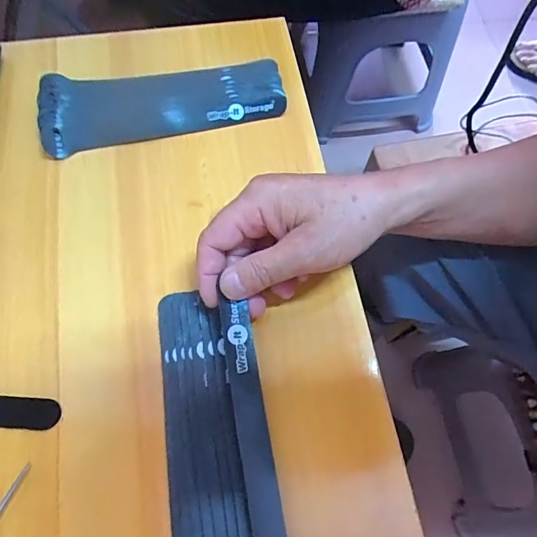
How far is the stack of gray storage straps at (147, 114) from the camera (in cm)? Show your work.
Edges: (37, 117), (286, 99)
True size ≈ 21.4 cm
Size in the image = √((286 - 37)² + (117 - 99)²) = 250 px
Focal length ≈ 440 px
Distance from the camera = focal length · true size / size in the image = 440 · 21.4 / 250 = 37.7 cm
